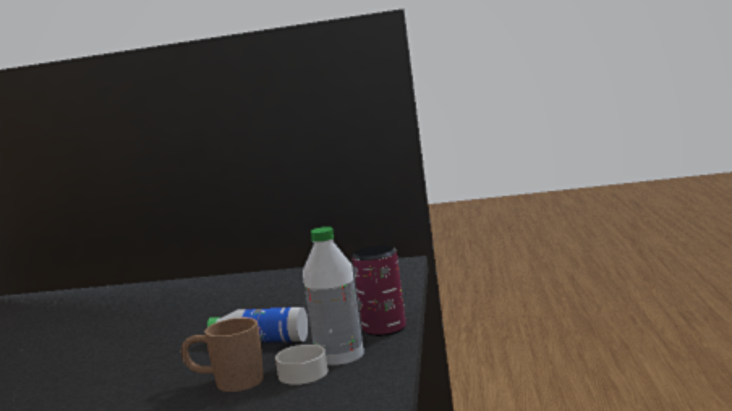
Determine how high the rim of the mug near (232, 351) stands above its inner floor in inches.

2.7

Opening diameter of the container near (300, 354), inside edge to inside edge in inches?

2.4

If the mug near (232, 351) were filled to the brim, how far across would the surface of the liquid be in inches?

2.5

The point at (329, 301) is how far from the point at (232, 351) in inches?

5.7

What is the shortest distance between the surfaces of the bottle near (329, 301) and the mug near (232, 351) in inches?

2.9

